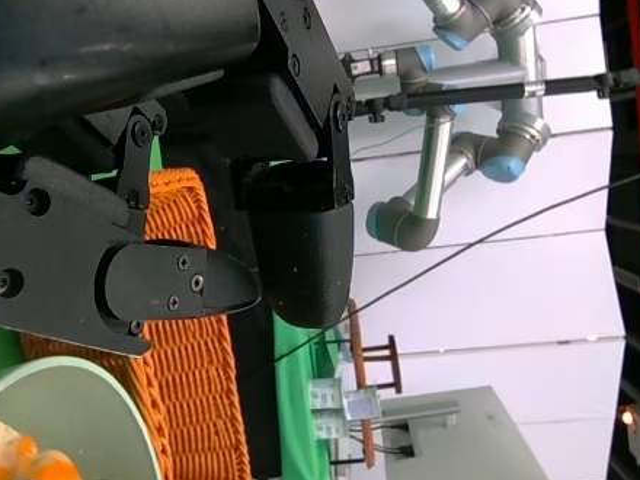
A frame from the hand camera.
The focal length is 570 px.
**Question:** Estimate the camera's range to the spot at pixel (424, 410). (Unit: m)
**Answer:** 1.65

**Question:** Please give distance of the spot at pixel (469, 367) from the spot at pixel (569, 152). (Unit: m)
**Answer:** 0.88

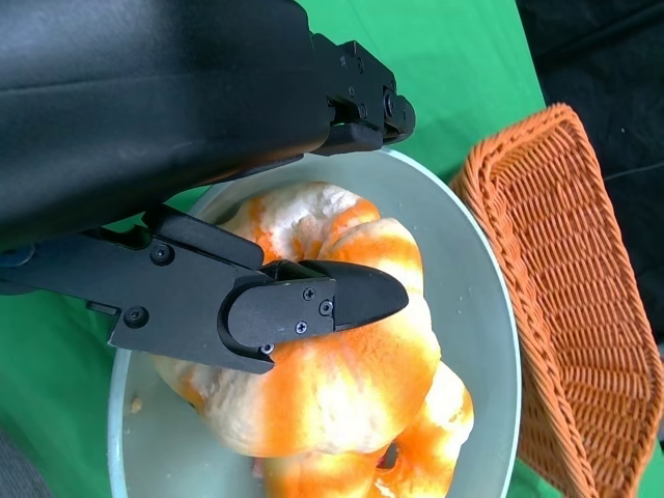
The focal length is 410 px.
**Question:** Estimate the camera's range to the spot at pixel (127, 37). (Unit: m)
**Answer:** 0.06

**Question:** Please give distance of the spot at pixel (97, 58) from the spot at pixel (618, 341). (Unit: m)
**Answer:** 0.46

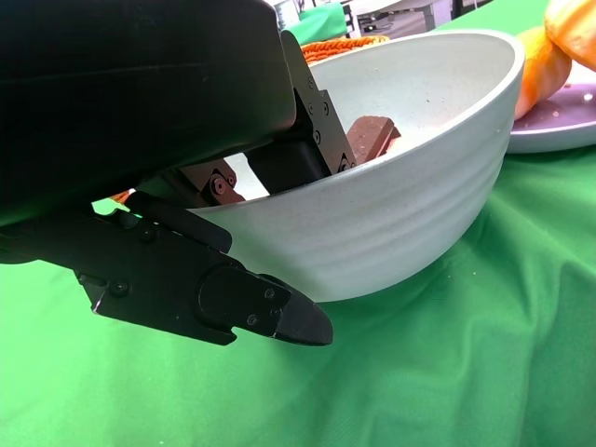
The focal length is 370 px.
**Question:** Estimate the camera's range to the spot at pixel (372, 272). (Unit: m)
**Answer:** 0.15

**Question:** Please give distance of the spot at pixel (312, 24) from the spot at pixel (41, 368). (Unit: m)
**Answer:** 0.91

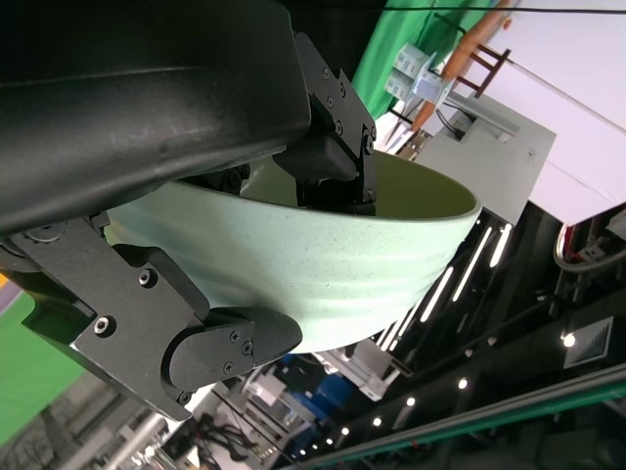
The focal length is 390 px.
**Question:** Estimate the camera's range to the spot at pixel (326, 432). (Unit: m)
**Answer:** 6.67

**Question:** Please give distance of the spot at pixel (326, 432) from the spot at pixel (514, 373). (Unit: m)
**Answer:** 3.55

